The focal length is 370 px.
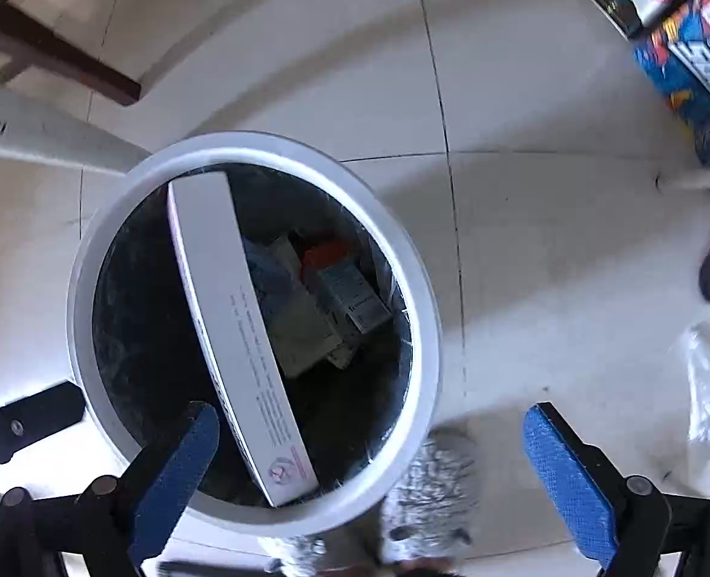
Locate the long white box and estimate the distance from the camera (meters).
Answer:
[234,324], 0.199 meters

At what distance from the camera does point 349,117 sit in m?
0.444

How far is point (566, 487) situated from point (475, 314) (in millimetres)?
372

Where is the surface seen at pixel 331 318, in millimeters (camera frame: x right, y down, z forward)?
(-21, 26, 334)

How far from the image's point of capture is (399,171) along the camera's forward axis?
0.439 m

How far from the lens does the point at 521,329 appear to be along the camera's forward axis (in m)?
0.429

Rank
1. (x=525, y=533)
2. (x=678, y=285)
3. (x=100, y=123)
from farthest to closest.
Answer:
(x=100, y=123), (x=525, y=533), (x=678, y=285)

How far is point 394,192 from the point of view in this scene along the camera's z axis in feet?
1.446

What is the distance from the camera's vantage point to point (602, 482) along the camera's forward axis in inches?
2.48

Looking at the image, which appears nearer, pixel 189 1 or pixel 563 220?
pixel 563 220

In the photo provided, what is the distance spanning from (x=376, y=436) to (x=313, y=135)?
0.376 m

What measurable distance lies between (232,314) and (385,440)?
111 millimetres

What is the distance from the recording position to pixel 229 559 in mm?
510

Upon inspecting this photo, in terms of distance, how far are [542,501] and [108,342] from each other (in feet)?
1.872

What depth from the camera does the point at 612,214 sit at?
40.4 cm

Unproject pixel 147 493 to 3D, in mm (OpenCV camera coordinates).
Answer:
(-47, 45, 65)

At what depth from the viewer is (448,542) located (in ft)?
1.218

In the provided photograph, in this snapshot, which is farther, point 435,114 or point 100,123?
point 100,123
